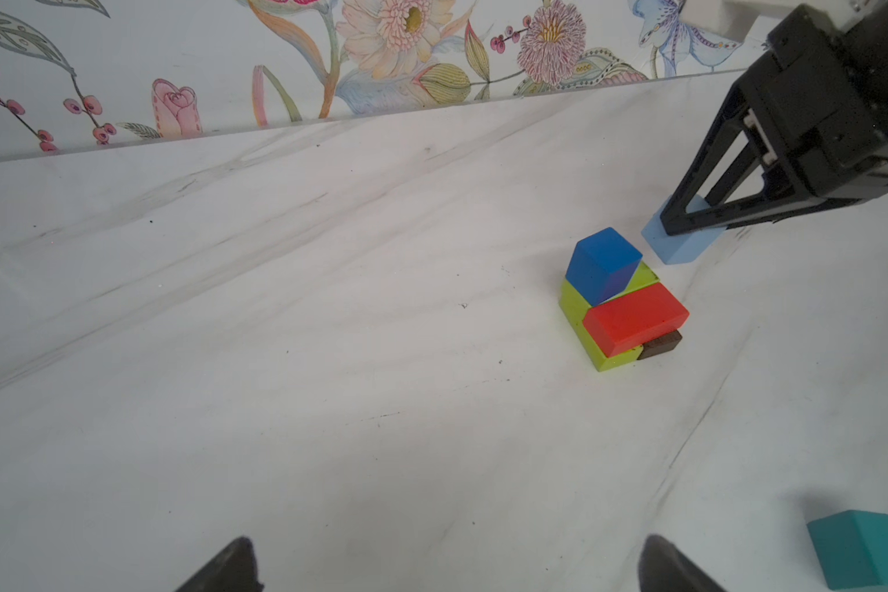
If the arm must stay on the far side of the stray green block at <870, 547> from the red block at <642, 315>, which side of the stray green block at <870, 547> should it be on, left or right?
Right

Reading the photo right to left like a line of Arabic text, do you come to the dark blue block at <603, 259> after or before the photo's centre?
Before

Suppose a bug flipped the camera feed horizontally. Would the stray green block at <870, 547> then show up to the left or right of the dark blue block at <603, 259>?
Left

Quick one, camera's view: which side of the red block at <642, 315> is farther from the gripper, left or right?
Right

